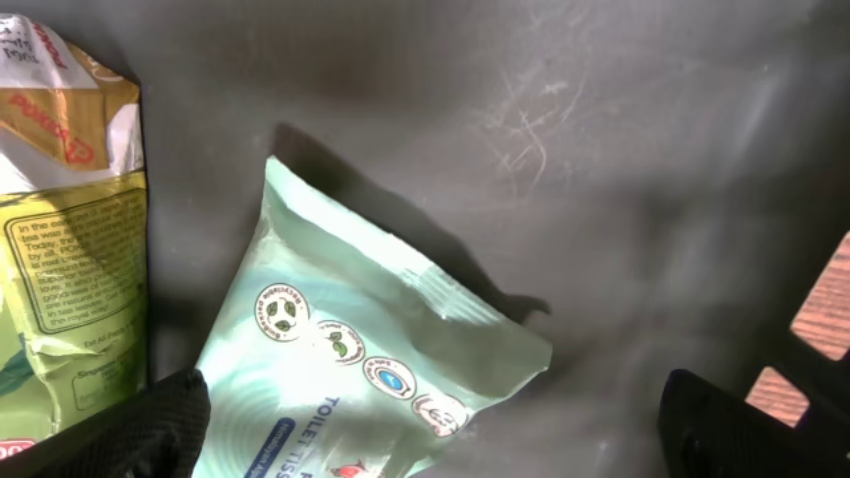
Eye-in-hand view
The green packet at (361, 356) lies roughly 0.021 meters from the fingertips.
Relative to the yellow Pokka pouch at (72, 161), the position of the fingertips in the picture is lower.
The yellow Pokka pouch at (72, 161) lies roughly 0.097 meters from the fingertips.
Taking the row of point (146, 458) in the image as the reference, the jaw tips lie above it.
